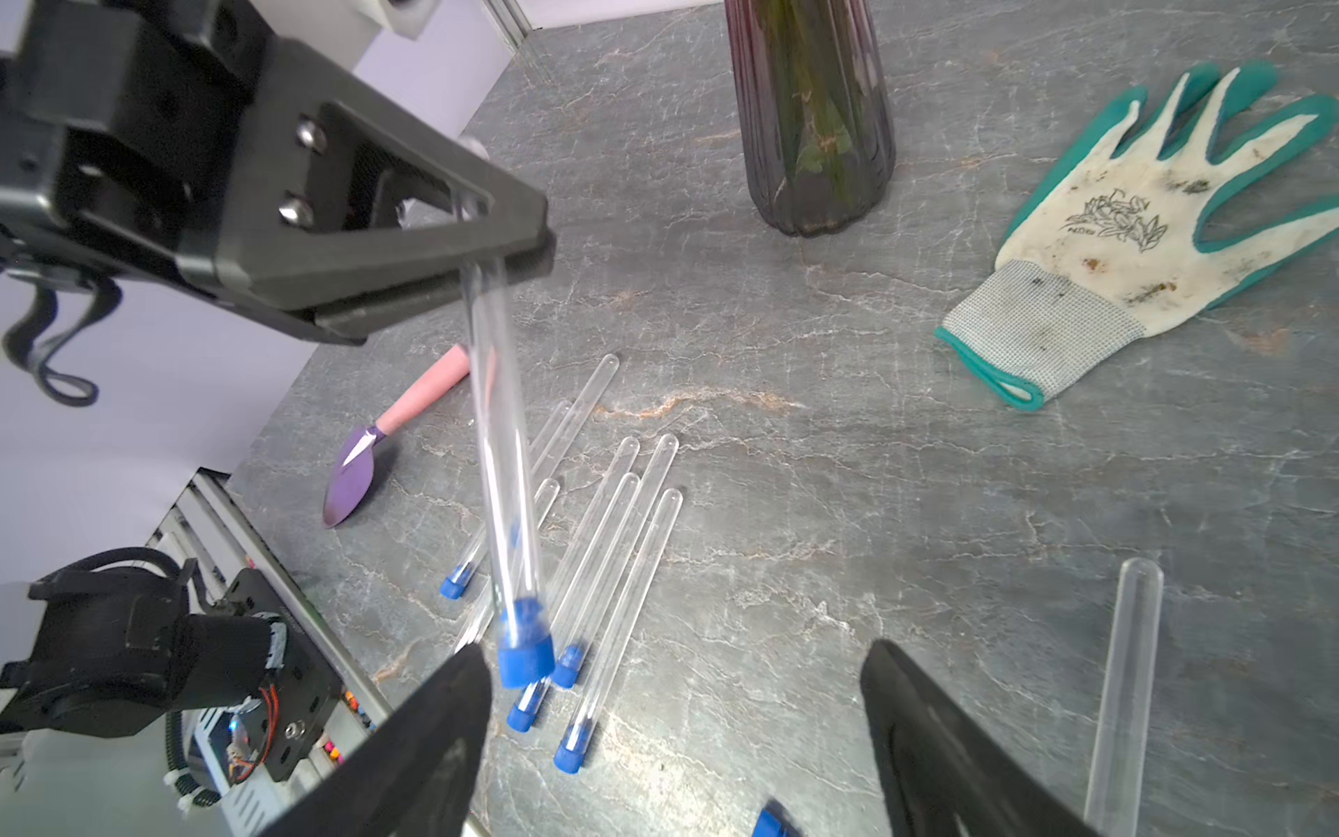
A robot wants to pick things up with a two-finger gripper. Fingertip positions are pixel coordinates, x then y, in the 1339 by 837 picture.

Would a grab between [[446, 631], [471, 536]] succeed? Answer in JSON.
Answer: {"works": false, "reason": "slips"}

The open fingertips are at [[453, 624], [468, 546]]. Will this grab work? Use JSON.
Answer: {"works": false, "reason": "slips"}

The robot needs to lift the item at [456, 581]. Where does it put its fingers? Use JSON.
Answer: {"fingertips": [[431, 592], [492, 569]]}

